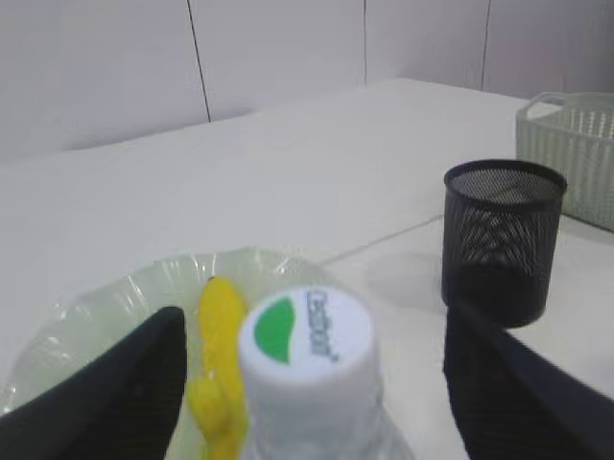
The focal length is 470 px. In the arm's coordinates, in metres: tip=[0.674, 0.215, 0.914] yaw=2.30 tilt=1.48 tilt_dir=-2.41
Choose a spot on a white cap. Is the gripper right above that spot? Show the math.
White cap: pixel (306, 335)
Going straight down, the gripper lands at: (317, 337)
Offset right in the picture: about -0.002 m
Offset up in the picture: about -0.014 m
Picture right, in the arm's axes = (cos(yaw), sin(yaw)) = (cos(2.30), sin(2.30)) = (-0.666, 0.746)
Picture up, in the arm's axes = (-sin(yaw), cos(yaw)) = (-0.746, -0.666)
Move = offset right * picture right + offset up * picture up = -0.002 * (-0.666, 0.746) + (-0.014) * (-0.746, -0.666) = (0.012, 0.008) m
New position = tip + move = (0.674, 0.215) + (0.012, 0.008) = (0.686, 0.223) m
Distance to move = sqrt(0.012^2 + 0.008^2) = 0.014 m
Lined up (within 0.02 m)? 0.014 < 0.02, so yes
